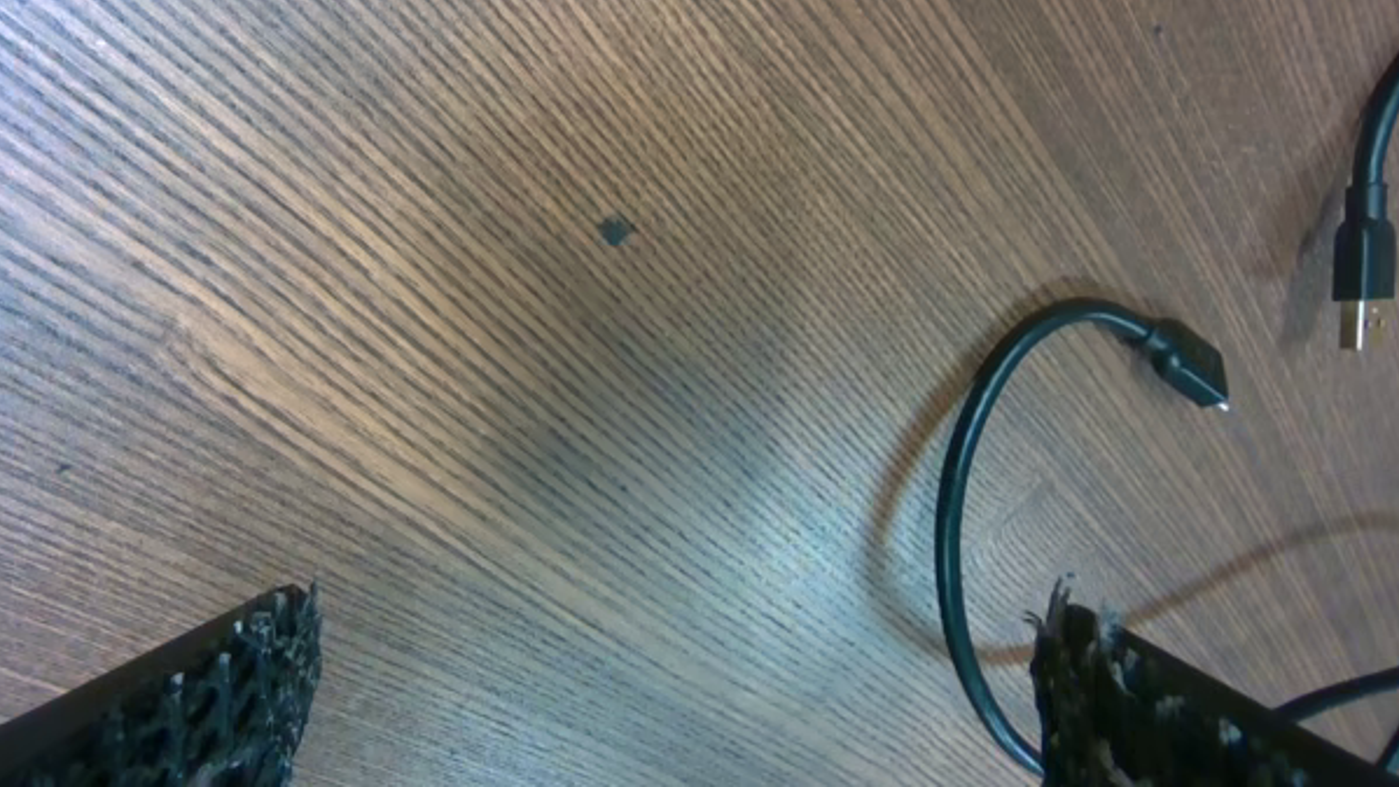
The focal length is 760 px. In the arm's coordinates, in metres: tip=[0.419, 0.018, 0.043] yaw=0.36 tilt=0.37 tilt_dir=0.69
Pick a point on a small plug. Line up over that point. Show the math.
Small plug: pixel (1182, 353)
Spot straight below the gripper: (583, 453)
Gap right in the image: about 0.147 m
Gap up in the image: about 0.007 m
Image right, in the arm's axes = (cos(yaw), sin(yaw)) = (cos(0.36), sin(0.36)) = (0.936, 0.352)
Image up, in the arm's axes = (-sin(yaw), cos(yaw)) = (-0.352, 0.936)
Move = gap right * image right + gap up * image up = 0.147 * (0.936, 0.352) + 0.007 * (-0.352, 0.936) = (0.135, 0.058) m
Goal = tip + move = (0.419, 0.018) + (0.135, 0.058) = (0.554, 0.076) m
Length of the move = sqrt(0.135^2 + 0.058^2) = 0.147 m
Lined up before moving (within 0.02 m)? 0.147 >= 0.02, so no
